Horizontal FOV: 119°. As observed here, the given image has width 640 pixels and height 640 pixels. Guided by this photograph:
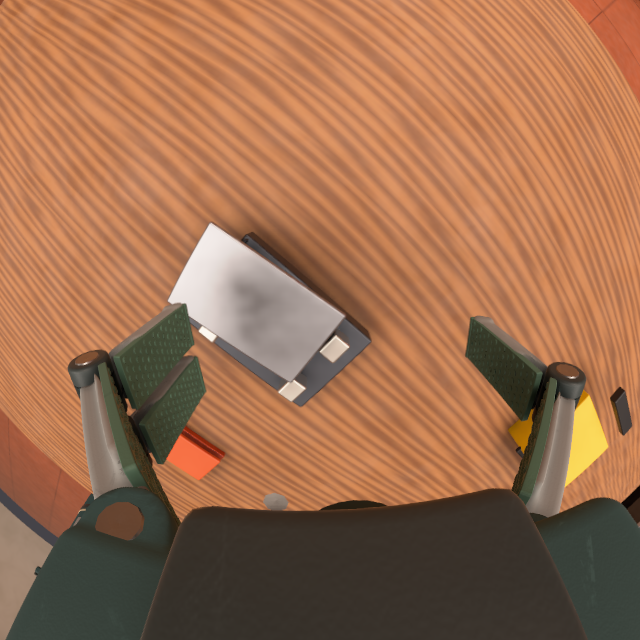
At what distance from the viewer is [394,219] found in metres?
0.232

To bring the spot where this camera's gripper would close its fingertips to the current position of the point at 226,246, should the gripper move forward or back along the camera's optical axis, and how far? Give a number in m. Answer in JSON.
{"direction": "forward", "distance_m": 0.021}

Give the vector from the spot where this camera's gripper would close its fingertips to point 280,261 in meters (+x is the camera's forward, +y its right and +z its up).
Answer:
(0.050, -0.036, 0.057)

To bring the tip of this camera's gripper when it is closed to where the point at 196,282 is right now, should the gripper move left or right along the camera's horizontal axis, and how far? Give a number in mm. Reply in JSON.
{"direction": "left", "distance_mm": 94}

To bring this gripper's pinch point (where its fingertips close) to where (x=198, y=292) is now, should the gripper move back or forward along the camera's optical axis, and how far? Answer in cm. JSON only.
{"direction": "forward", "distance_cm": 3.3}

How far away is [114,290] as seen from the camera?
25.4 cm

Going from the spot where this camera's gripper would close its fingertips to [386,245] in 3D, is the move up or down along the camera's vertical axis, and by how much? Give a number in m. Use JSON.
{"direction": "up", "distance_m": 0.074}

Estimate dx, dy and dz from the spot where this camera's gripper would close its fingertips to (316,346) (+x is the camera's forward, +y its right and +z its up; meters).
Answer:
(0.047, -0.010, -0.005)

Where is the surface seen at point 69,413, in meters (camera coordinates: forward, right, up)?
(0.316, -0.347, -0.130)

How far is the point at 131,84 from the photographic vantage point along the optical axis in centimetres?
18.3

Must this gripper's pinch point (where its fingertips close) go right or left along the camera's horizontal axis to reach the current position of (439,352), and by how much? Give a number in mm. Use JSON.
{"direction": "right", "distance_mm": 105}

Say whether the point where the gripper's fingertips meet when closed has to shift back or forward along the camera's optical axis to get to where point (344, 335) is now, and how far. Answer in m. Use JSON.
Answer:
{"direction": "forward", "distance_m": 0.064}

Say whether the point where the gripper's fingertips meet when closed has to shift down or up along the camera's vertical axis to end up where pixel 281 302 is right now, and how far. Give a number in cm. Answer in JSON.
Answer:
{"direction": "up", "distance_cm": 2.6}

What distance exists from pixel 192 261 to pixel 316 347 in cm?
10.8

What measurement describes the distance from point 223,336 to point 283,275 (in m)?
0.065

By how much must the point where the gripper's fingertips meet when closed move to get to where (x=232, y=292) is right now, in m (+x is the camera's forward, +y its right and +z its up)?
(0.033, -0.068, 0.033)

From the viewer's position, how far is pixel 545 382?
10.6 cm

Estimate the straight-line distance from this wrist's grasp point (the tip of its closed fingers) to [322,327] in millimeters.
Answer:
43

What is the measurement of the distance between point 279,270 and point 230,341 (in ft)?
0.214

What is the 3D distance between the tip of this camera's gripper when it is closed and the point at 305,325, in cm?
4.6
